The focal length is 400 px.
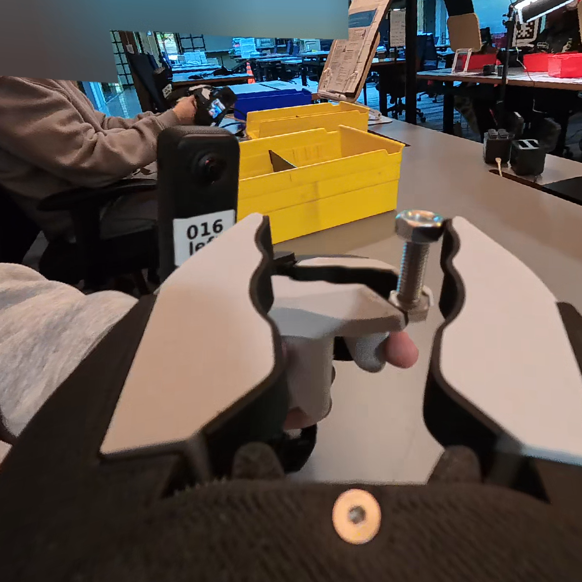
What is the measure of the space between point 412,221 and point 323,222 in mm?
433

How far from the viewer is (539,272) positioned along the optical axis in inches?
15.76

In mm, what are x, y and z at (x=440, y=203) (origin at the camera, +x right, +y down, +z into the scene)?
(240, -143, 593)

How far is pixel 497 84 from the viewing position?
2.007m

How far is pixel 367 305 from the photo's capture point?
0.152m

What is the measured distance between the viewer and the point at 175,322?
0.091m

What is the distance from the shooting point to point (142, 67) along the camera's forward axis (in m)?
2.389

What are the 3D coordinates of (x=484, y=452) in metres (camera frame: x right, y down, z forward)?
(0.033, 0.027, 0.067)

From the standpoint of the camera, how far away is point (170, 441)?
0.070 meters

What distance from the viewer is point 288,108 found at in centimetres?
103.1

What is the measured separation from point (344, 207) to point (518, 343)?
1.637 ft

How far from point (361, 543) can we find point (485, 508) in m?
0.016

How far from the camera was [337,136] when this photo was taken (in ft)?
2.295

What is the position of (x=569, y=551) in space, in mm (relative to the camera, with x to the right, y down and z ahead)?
(34, 31, 47)

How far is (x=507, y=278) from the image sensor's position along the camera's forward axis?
0.300 ft
